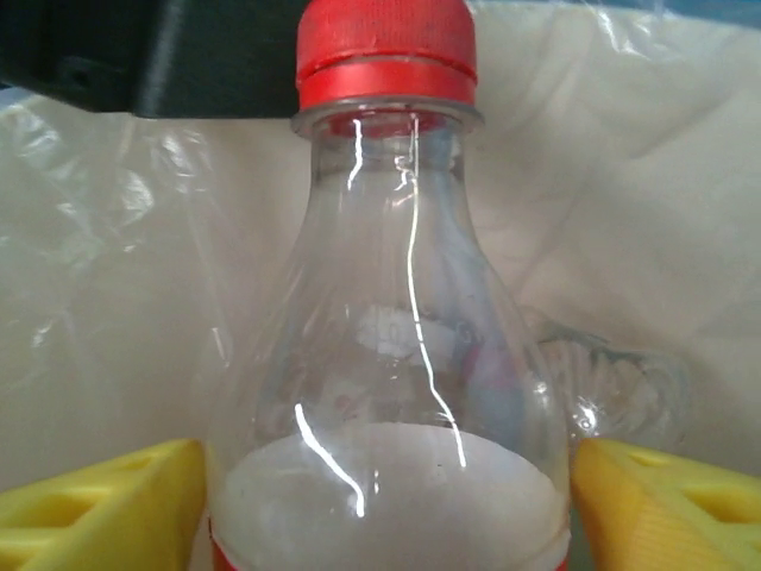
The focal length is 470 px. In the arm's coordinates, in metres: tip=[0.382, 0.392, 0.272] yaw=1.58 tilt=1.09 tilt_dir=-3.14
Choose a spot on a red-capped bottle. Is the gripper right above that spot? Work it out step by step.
Red-capped bottle: at (387, 434)
Where the gripper would land: (389, 463)
Error right in the picture ≈ -0.001 m
Error up in the picture ≈ -0.004 m
Picture right, in the arm's axes = (cos(yaw), sin(yaw)) = (cos(1.58), sin(1.58)) = (-0.009, 1.000)
Picture up, in the arm's axes = (-sin(yaw), cos(yaw)) = (-1.000, -0.009)
Move = error right × picture right + error up × picture up = -0.001 × (-0.009, 1.000) + (-0.004) × (-1.000, -0.009) = (0.004, -0.001) m
Target = tip + move = (0.382, 0.392) + (0.004, -0.001) = (0.386, 0.391) m
Length of the move = √(0.004² + (-0.001)²) = 0.004 m
Lined up (within 0.02 m)? 0.004 < 0.02, so yes
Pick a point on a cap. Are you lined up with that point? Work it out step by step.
Cap: at (363, 48)
Where the gripper would land: (389, 463)
Error right in the picture ≈ -0.005 m
Error up in the picture ≈ 0.045 m
Picture right, in the arm's axes = (cos(yaw), sin(yaw)) = (cos(1.58), sin(1.58)) = (-0.009, 1.000)
Picture up, in the arm's axes = (-sin(yaw), cos(yaw)) = (-1.000, -0.009)
Move = error right × picture right + error up × picture up = -0.005 × (-0.009, 1.000) + 0.045 × (-1.000, -0.009) = (-0.045, -0.005) m
Target = tip + move = (0.382, 0.392) + (-0.045, -0.005) = (0.337, 0.387) m
Length of the move = √((-0.045)² + (-0.005)²) = 0.045 m
Lined up (within 0.02 m)? 0.045 ≥ 0.02, so no
